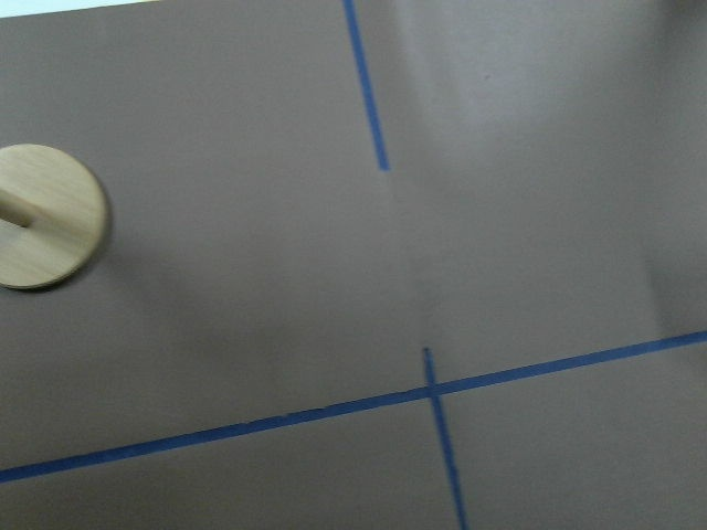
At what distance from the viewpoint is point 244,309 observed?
445mm

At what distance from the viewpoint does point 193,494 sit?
1.387 ft

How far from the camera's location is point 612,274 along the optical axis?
18.19 inches

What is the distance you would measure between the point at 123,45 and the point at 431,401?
42.4 cm

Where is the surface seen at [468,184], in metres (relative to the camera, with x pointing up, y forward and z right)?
(0.076, 0.468, 0.104)

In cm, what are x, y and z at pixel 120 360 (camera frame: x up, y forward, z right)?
(-7.8, 43.5, -19.7)

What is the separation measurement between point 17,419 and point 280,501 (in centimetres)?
22.9

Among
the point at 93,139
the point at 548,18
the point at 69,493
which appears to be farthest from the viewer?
the point at 548,18

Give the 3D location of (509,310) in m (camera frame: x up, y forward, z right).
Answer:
(-0.038, 0.454, 0.138)

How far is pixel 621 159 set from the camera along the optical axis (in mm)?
477

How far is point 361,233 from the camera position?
45.8cm

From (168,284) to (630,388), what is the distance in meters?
0.41

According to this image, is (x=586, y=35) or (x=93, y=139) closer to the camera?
(x=93, y=139)

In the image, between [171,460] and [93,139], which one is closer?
[171,460]

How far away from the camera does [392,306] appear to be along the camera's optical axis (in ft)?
1.48

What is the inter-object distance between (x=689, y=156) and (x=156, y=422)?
537mm

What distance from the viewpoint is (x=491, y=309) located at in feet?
1.49

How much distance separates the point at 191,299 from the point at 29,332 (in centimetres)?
13.9

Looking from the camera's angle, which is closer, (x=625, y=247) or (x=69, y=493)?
(x=69, y=493)

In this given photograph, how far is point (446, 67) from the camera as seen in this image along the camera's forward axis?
48.1cm

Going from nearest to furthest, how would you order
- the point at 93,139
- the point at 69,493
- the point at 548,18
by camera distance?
the point at 69,493
the point at 93,139
the point at 548,18

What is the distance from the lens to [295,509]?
0.42m

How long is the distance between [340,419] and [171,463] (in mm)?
144
